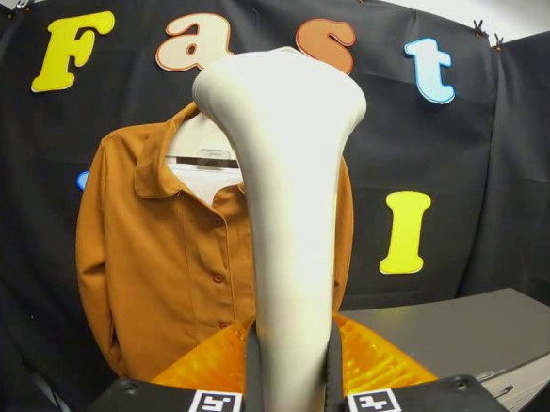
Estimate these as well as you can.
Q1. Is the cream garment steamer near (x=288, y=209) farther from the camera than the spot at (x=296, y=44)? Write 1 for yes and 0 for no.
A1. 0

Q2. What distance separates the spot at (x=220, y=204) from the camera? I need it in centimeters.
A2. 43.6 cm

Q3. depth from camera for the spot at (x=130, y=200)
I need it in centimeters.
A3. 42.7 cm

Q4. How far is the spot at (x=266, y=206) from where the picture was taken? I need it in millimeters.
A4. 116 mm

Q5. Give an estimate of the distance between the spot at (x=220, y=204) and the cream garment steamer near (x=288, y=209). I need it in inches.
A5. 13.1 in

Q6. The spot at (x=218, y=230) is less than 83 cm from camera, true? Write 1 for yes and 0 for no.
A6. 1

